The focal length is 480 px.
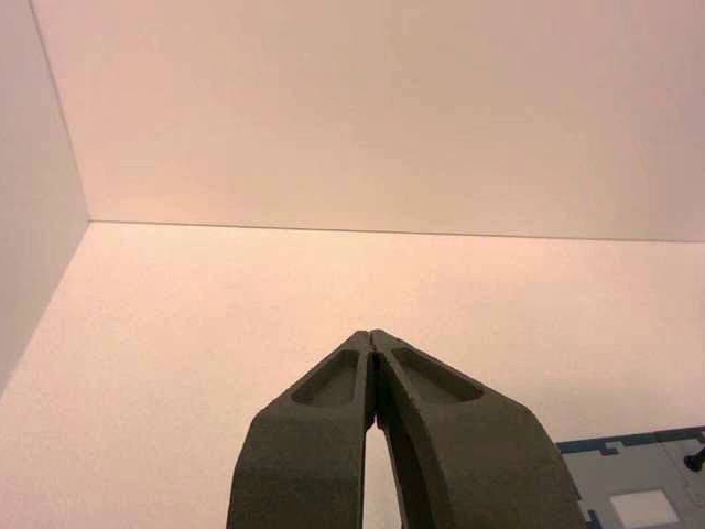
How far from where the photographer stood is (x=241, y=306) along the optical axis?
59.0 cm

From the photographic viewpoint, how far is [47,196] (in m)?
0.548

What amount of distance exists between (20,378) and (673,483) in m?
0.622

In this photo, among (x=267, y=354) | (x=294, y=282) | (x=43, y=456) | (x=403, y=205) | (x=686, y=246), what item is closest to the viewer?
(x=43, y=456)

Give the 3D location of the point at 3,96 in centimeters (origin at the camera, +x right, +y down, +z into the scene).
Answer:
(-34.3, -16.6, 45.6)

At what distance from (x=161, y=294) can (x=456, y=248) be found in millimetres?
418

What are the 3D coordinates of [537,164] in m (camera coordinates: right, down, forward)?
(0.259, -0.140, 0.678)

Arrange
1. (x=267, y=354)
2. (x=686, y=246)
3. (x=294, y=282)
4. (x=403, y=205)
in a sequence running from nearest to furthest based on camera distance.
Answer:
1. (x=267, y=354)
2. (x=294, y=282)
3. (x=403, y=205)
4. (x=686, y=246)

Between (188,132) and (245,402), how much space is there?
1.121 ft

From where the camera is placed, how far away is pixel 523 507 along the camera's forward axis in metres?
0.069

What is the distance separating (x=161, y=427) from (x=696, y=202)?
2.683 ft

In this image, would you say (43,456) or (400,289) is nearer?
(43,456)

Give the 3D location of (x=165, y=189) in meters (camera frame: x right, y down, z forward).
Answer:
(-0.255, -0.103, 0.644)

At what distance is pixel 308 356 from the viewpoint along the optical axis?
54.8cm

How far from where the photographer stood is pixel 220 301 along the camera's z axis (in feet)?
1.943

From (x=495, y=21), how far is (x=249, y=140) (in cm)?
32.6

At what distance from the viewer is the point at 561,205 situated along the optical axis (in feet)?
2.386

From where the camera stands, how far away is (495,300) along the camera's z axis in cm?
64.8

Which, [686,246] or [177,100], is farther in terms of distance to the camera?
[686,246]

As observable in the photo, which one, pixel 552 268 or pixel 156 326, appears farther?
pixel 552 268

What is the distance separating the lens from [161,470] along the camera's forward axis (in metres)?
0.438

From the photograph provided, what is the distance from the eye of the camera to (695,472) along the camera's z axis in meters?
0.408

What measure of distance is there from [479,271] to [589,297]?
0.155 m
